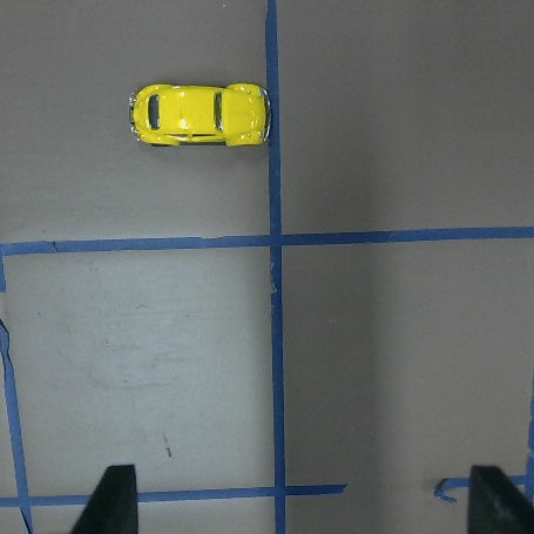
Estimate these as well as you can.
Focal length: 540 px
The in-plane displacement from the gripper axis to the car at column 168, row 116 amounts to 3.2 inches left and 6.3 inches up.
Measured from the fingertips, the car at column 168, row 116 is 13.3 inches away.
